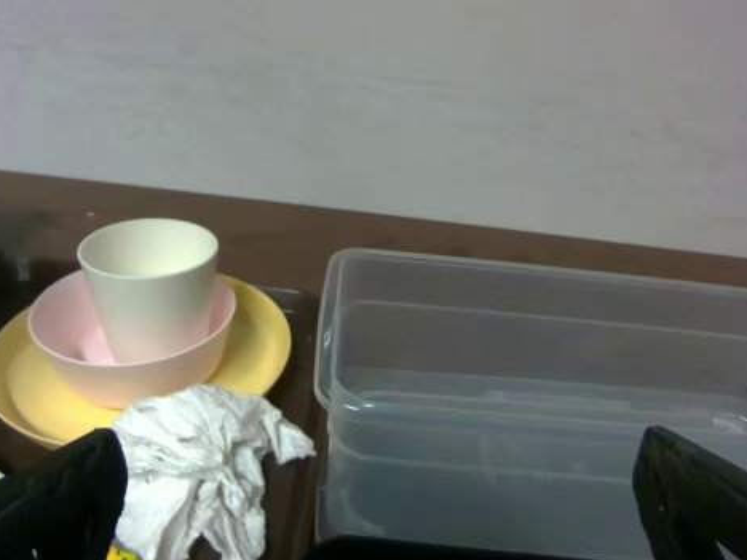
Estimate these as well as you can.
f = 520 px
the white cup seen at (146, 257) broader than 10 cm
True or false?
False
